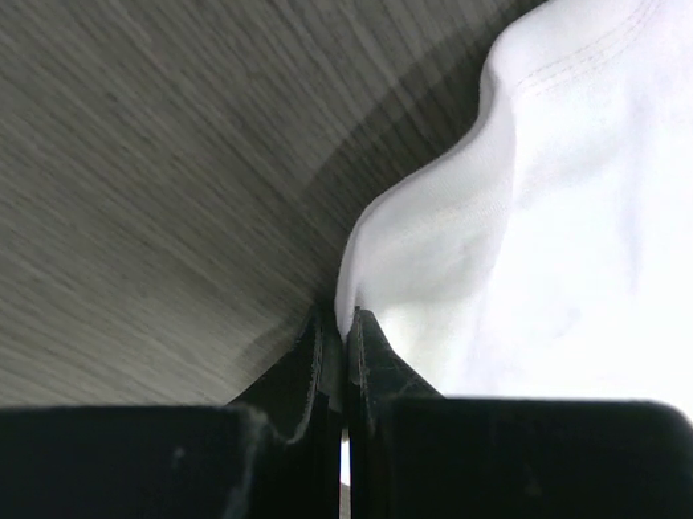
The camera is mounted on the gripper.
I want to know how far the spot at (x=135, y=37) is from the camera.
10.0 cm.

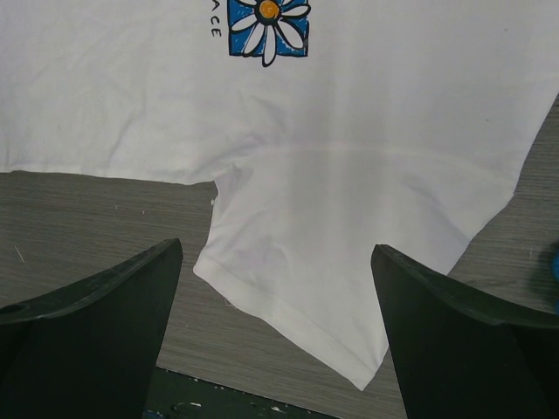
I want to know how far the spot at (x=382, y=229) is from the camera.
27.3 cm.

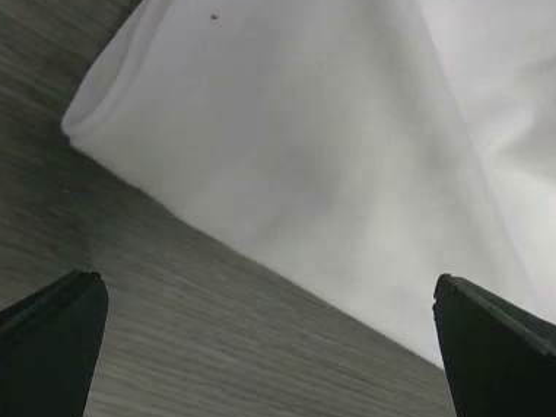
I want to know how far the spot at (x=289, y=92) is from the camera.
16.4 cm.

